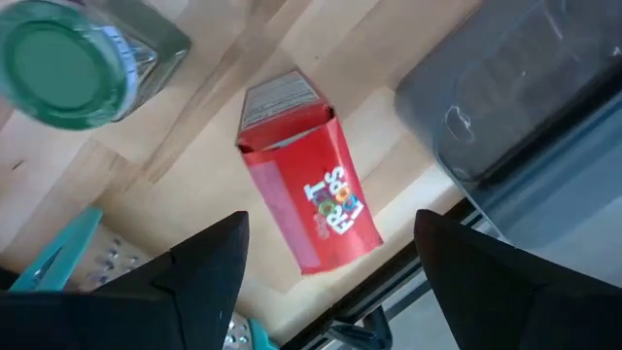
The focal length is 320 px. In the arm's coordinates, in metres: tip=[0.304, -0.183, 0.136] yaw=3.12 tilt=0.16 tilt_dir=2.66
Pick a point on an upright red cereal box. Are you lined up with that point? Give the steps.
Upright red cereal box: pixel (313, 210)
Spot straight below the gripper: (328, 199)
Error right in the picture ~ -0.007 m
Error up in the picture ~ -0.004 m
Picture right, in the arm's axes = (cos(yaw), sin(yaw)) = (cos(3.12), sin(3.12)) = (-1.000, 0.022)
Picture up, in the arm's axes = (-sin(yaw), cos(yaw)) = (-0.022, -1.000)
Move = error right * picture right + error up * picture up = -0.007 * (-1.000, 0.022) + (-0.004) * (-0.022, -1.000) = (0.007, 0.004) m
Target = tip + move = (0.304, -0.183) + (0.007, 0.004) = (0.311, -0.179) m
Length of the move = sqrt(0.007**2 + 0.004**2) = 0.008 m
Lined up (within 0.02 m)? 0.008 < 0.02, so yes
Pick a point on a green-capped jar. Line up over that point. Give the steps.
Green-capped jar: pixel (68, 63)
Spot straight below the gripper: (328, 199)
Error right in the picture ~ -0.091 m
Error up in the picture ~ 0.052 m
Picture right, in the arm's axes = (cos(yaw), sin(yaw)) = (cos(3.12), sin(3.12)) = (-1.000, 0.022)
Picture up, in the arm's axes = (-sin(yaw), cos(yaw)) = (-0.022, -1.000)
Move = error right * picture right + error up * picture up = -0.091 * (-1.000, 0.022) + 0.052 * (-0.022, -1.000) = (0.090, -0.054) m
Target = tip + move = (0.304, -0.183) + (0.090, -0.054) = (0.394, -0.237) m
Length of the move = sqrt(0.090**2 + (-0.054)**2) = 0.105 m
Lined up before moving (within 0.02 m)? 0.105 >= 0.02, so no
